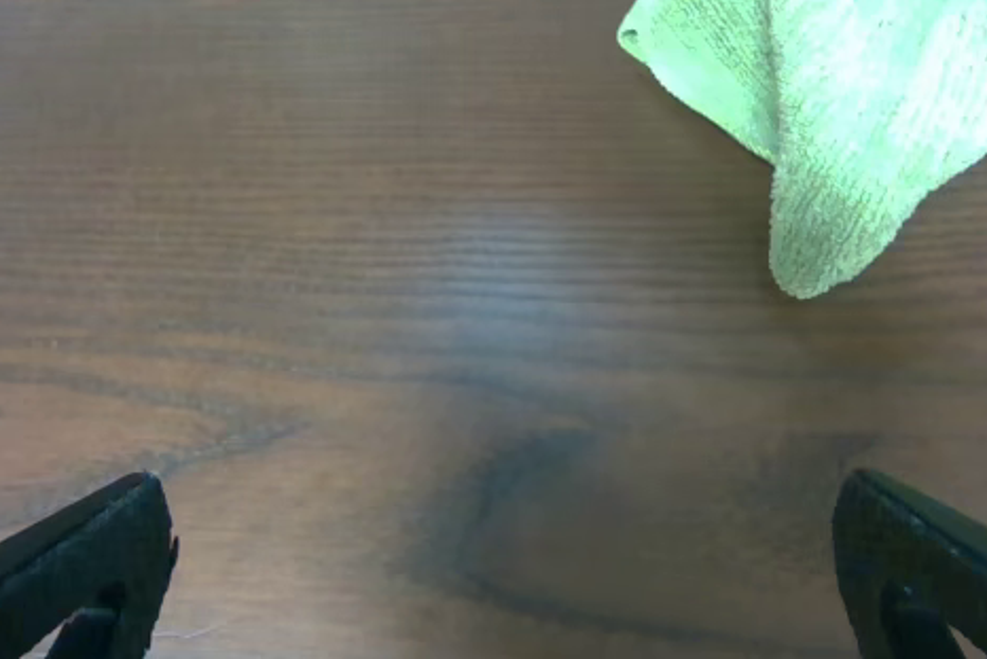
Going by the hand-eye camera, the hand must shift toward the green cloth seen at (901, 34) up.
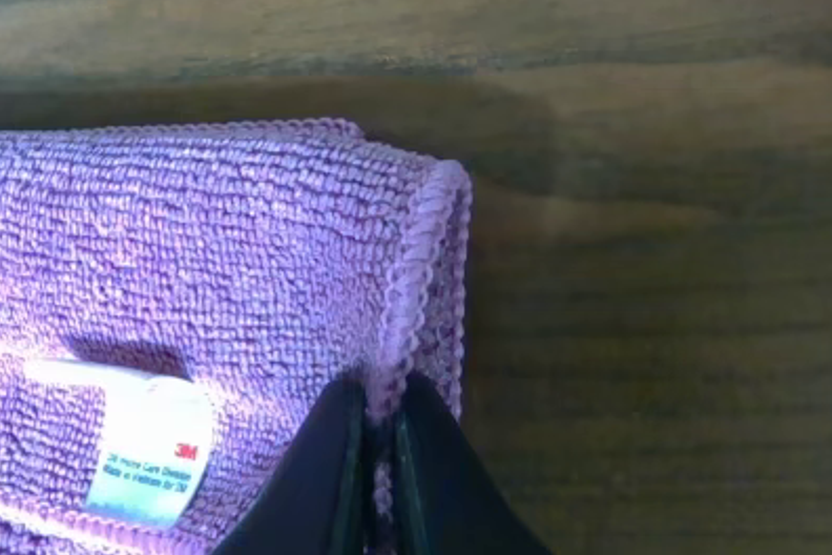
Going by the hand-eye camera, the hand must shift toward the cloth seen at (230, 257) up.
